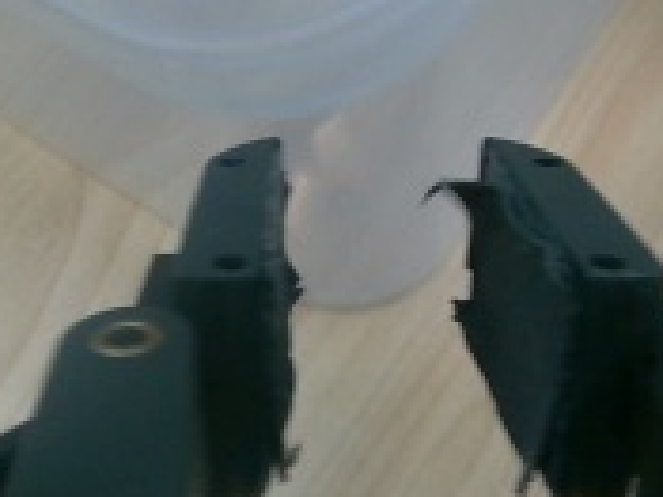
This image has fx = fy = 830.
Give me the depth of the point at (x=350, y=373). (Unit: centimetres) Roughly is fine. ~19 centimetres.
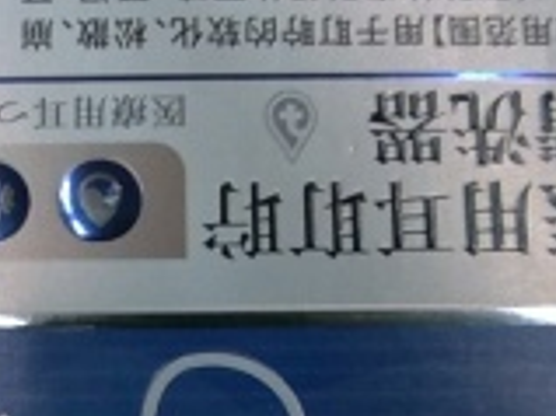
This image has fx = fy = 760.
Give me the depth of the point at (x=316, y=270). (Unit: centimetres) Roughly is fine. ~7 centimetres.
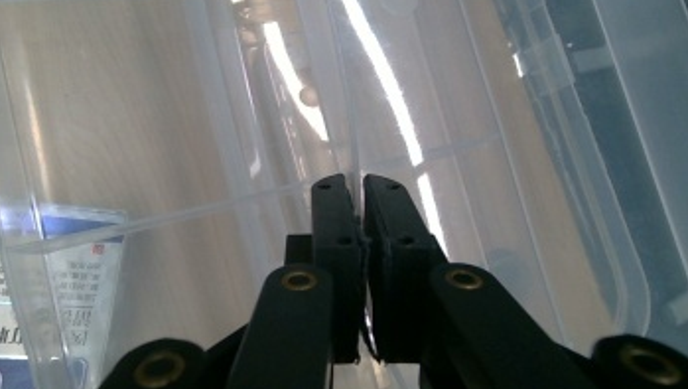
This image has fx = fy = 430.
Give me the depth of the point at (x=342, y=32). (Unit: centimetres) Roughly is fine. ~26 centimetres.
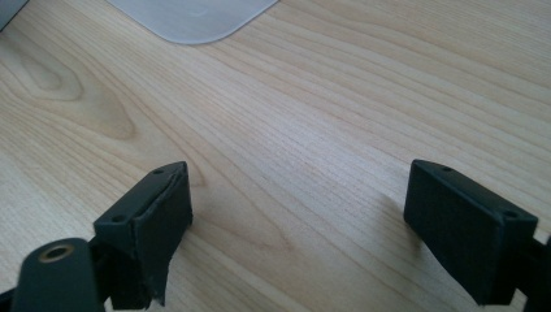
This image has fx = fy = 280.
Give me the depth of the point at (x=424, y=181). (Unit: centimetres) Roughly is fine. ~8 centimetres.
